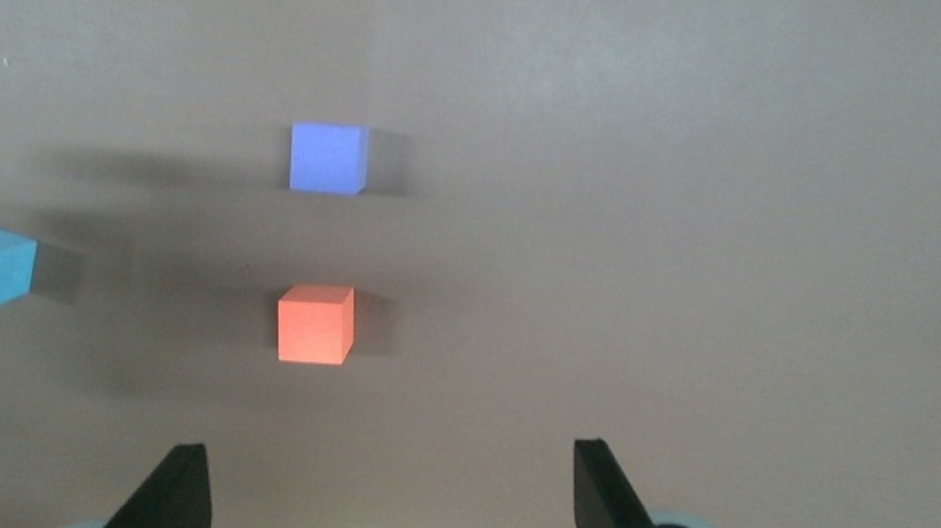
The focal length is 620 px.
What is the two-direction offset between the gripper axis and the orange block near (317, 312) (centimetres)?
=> left by 9.4 centimetres and down by 7.0 centimetres
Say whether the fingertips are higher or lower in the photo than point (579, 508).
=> higher
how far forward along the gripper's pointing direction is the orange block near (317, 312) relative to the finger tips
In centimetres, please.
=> 41.6 centimetres
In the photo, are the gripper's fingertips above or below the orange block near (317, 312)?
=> below
